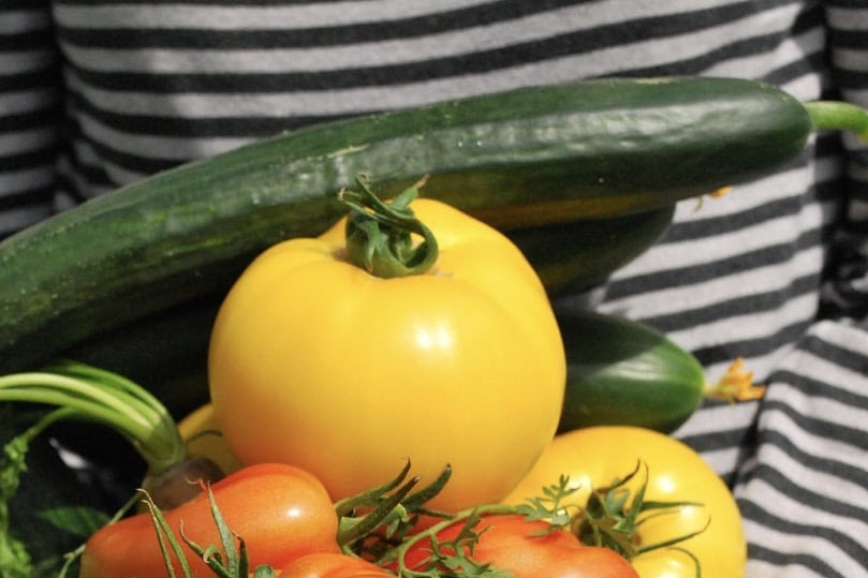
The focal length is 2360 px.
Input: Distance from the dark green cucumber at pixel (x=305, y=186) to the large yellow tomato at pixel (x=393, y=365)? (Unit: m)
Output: 0.07 m
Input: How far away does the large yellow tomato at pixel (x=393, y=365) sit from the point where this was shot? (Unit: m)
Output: 0.57 m
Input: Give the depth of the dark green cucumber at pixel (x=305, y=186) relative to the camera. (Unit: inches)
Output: 25 in
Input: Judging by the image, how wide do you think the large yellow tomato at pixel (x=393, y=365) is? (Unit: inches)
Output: 3 in
